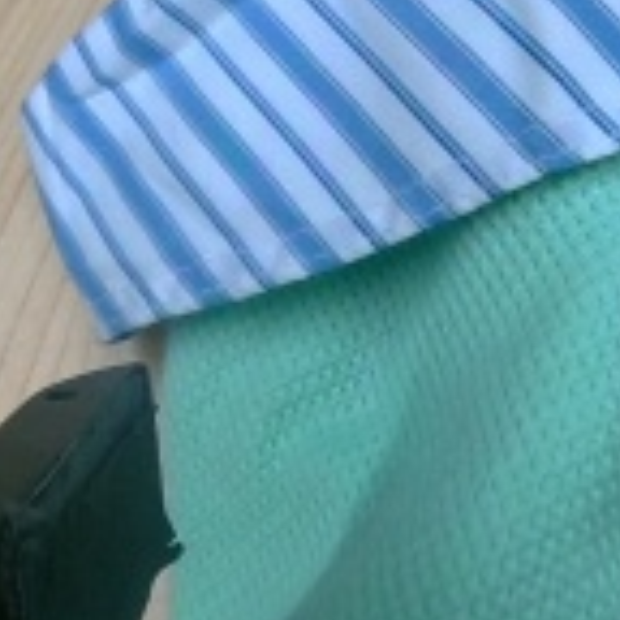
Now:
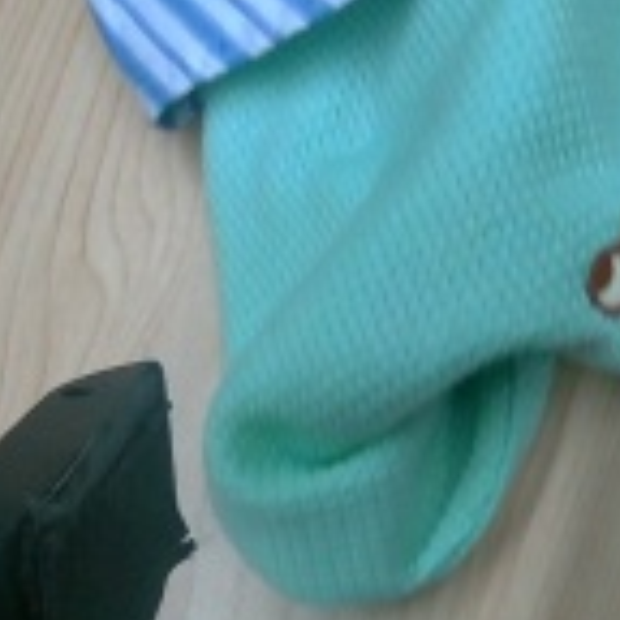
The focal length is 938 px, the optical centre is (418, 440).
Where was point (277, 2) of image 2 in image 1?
[272, 237]
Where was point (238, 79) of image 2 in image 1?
[214, 315]
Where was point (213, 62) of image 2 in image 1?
[184, 295]
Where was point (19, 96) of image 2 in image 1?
out of view
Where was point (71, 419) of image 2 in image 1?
on the gripper
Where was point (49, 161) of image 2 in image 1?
out of view
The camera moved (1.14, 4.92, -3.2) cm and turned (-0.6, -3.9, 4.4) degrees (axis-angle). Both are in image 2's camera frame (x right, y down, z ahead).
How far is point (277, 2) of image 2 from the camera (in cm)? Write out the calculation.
Match in image 1: (272, 237)
Lens distortion: small
With the camera's turn undone = (272, 237) rotated by (0.6, 3.9, -4.4) degrees = (321, 238)
Parallax in y = 238 - 2 = 236 px
Pixels from centre = 238 - 440 = -202 px
Depth = (focal length * move down - pixels from centre * move ahead) / parallax = (938 * 4.92 - (-202) * (-3.2)) / 236 = (4614.96 - 646.4) / 236 = 3968.56 / 236 = 16.8 cm
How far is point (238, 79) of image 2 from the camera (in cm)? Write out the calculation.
Match in image 1: (214, 315)
Lens distortion: small
With the camera's turn undone = (214, 315) rotated by (0.6, 3.9, -4.4) degrees = (270, 320)
Parallax in y = 320 - 79 = 241 px
Pixels from centre = 320 - 440 = -120 px
Depth = (focal length * move down - pixels from centre * move ahead) / parallax = (938 * 4.92 - (-120) * (-3.2)) / 241 = (4614.96 - 384) / 241 = 4230.96 / 241 = 17.6 cm
